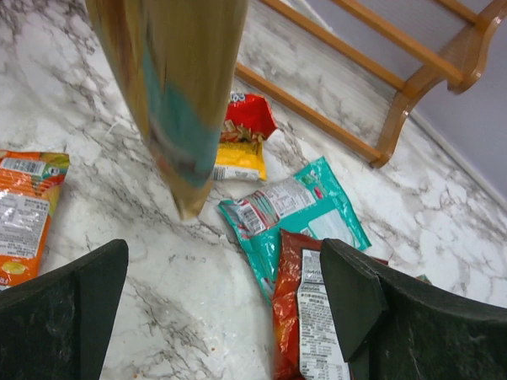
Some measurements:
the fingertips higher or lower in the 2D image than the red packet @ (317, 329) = higher
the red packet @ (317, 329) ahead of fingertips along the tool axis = 34 millimetres
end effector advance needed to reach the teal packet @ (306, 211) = 169 millimetres
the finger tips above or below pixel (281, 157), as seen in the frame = below
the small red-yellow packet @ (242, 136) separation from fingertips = 267 millimetres
